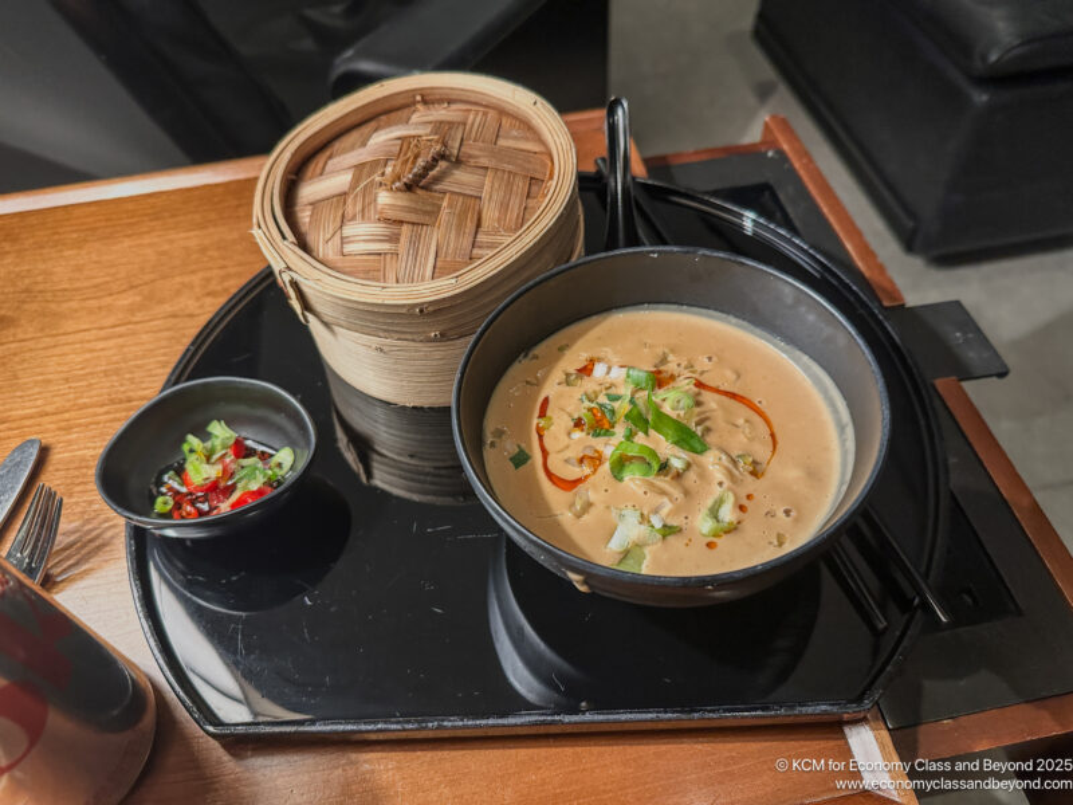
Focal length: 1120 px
Calculate the distance from the black bowl of soup at (669,424) to the bamboo steamer basket at (415,223). [m] 0.131
Tell me how far it is between the black serving tray at (496,611) and the spot at (435,620). [m] 0.024
What's the straight distance from the small black dipping bowl at (193,417) over to the spot at (938,338)? [m] 0.353
Depth estimate for the black bowl of soup at (669,424), please. [m] 0.429
Estimate the camera's range to the spot at (435,620). [m] 0.437
Give me the depth of the black serving tray at (496,611). [m] 0.437
